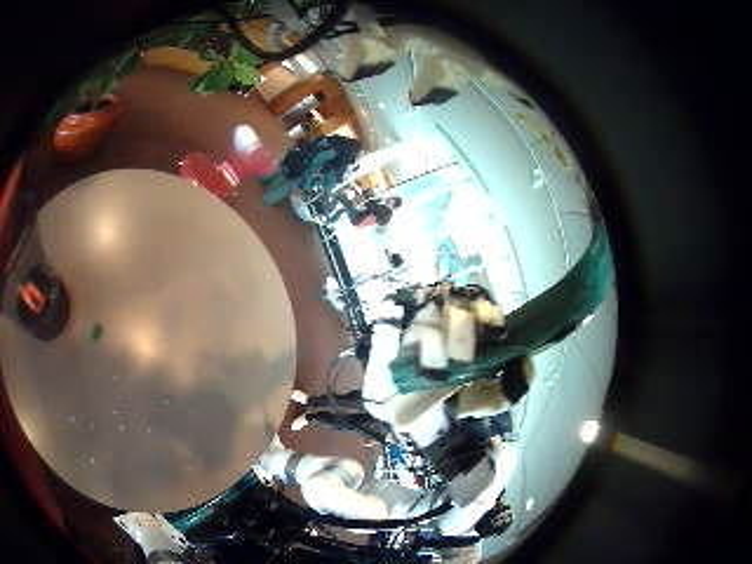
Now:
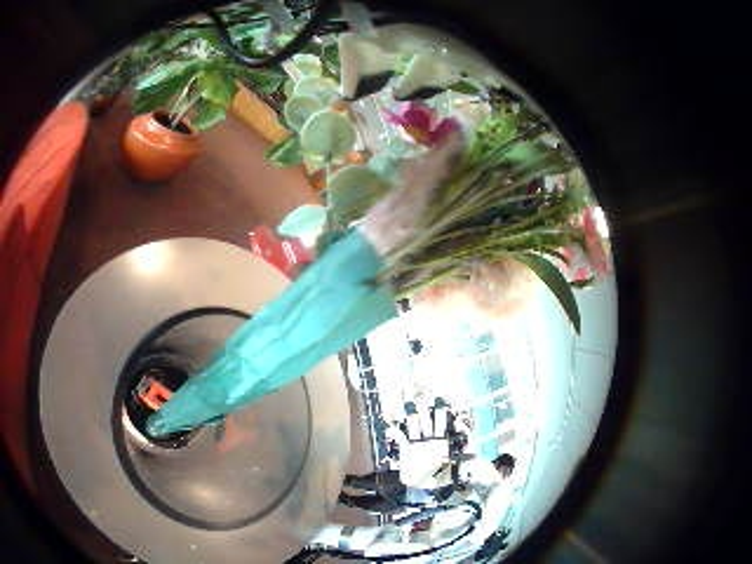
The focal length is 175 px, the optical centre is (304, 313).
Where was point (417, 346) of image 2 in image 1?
[396, 260]
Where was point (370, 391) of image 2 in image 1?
[353, 311]
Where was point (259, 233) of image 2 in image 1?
[191, 161]
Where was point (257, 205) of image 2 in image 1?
[199, 139]
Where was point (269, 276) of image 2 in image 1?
[162, 183]
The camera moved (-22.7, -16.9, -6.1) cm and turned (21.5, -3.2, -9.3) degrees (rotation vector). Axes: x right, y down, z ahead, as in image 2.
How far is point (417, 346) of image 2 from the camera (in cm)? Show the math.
In image 1: (396, 260)
Lens distortion: too large to triangulate
Depth ≈ 249.8 cm
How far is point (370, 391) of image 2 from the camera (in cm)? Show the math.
In image 1: (353, 311)
Lens distortion: too large to triangulate
Depth ≈ 296.6 cm
